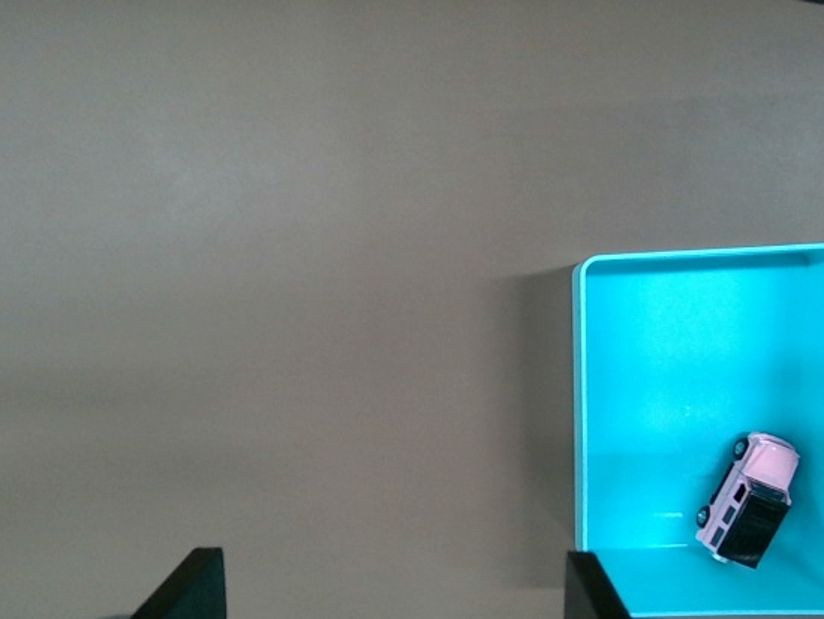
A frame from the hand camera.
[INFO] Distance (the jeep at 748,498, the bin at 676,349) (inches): 6
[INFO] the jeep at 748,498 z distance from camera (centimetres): 54
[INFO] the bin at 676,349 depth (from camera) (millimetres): 568
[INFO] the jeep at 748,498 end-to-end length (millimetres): 130
